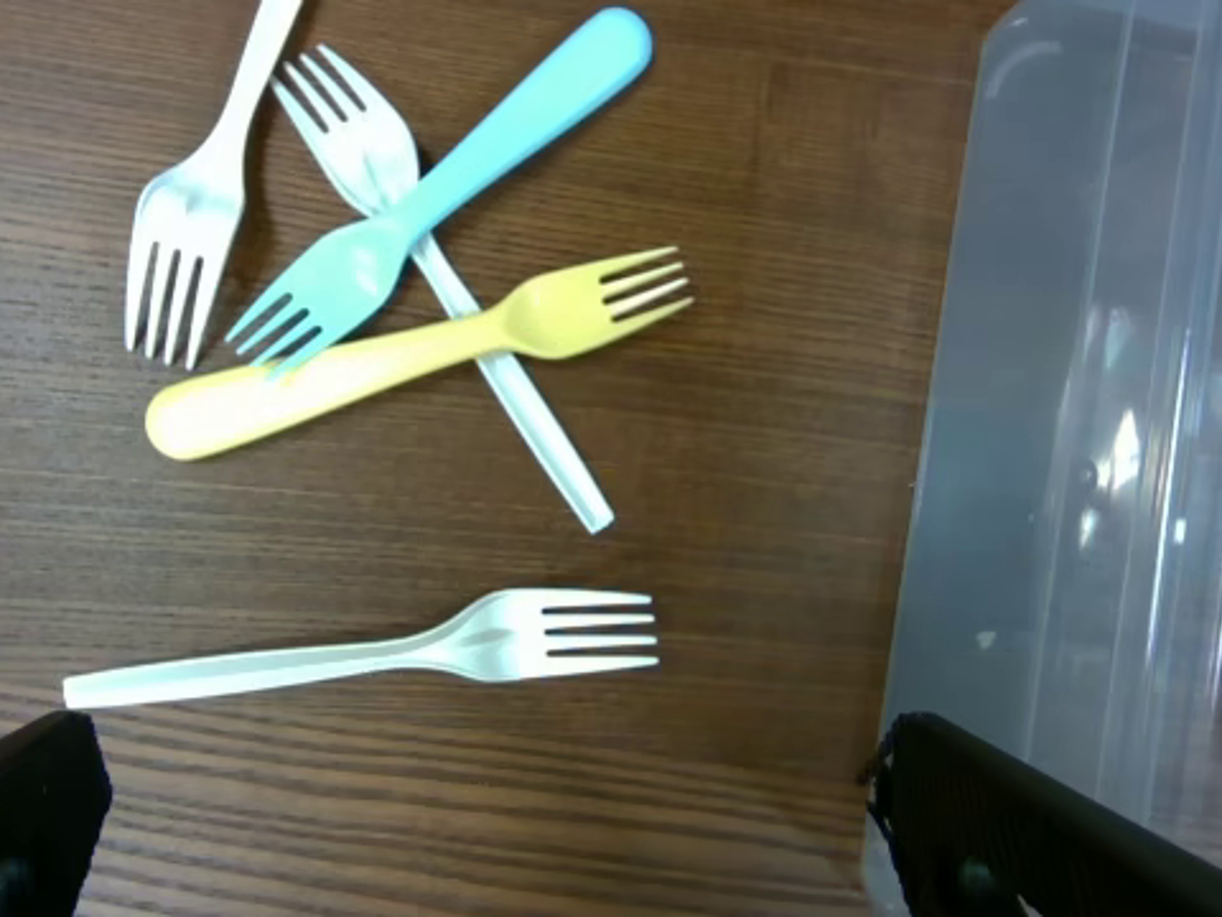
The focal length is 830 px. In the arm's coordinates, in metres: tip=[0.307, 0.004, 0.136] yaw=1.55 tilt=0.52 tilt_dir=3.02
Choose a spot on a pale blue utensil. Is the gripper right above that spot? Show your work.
Pale blue utensil: at (322, 301)
Going straight down, the gripper lands at: (466, 607)
Gap right in the picture ≈ -0.042 m
Gap up in the picture ≈ 0.086 m
Picture right, in the arm's axes = (cos(yaw), sin(yaw)) = (cos(1.55), sin(1.55)) = (0.021, 1.000)
Picture up, in the arm's axes = (-sin(yaw), cos(yaw)) = (-1.000, 0.021)
Move = gap right × picture right + gap up × picture up = -0.042 × (0.021, 1.000) + 0.086 × (-1.000, 0.021) = (-0.087, -0.040) m
Goal = tip + move = (0.307, 0.004) + (-0.087, -0.040) = (0.220, -0.036) m
Length of the move = √((-0.087)² + (-0.040)²) = 0.096 m
Lined up (within 0.02 m)? 0.096 ≥ 0.02, so no
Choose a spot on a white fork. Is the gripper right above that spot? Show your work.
White fork: at (495, 645)
Going straight down, the gripper lands at: (466, 607)
Gap right in the picture ≈ 0.009 m
Gap up in the picture ≈ -0.011 m
Picture right, in the arm's axes = (cos(yaw), sin(yaw)) = (cos(1.55), sin(1.55)) = (0.021, 1.000)
Picture up, in the arm's axes = (-sin(yaw), cos(yaw)) = (-1.000, 0.021)
Move = gap right × picture right + gap up × picture up = 0.009 × (0.021, 1.000) + (-0.011) × (-1.000, 0.021) = (0.011, 0.009) m
Goal = tip + move = (0.307, 0.004) + (0.011, 0.009) = (0.318, 0.013) m
Length of the move = √(0.011² + 0.009²) = 0.014 m
Lined up (within 0.02 m)? 0.014 < 0.02, so yes
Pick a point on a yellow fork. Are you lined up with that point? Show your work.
Yellow fork: at (225, 408)
Going straight down, the gripper lands at: (466, 607)
Gap right in the picture ≈ -0.068 m
Gap up in the picture ≈ 0.057 m
Picture right, in the arm's axes = (cos(yaw), sin(yaw)) = (cos(1.55), sin(1.55)) = (0.021, 1.000)
Picture up, in the arm's axes = (-sin(yaw), cos(yaw)) = (-1.000, 0.021)
Move = gap right × picture right + gap up × picture up = -0.068 × (0.021, 1.000) + 0.057 × (-1.000, 0.021) = (-0.058, -0.067) m
Goal = tip + move = (0.307, 0.004) + (-0.058, -0.067) = (0.249, -0.063) m
Length of the move = √((-0.058)² + (-0.067)²) = 0.089 m
Lined up (within 0.02 m)? 0.089 ≥ 0.02, so no
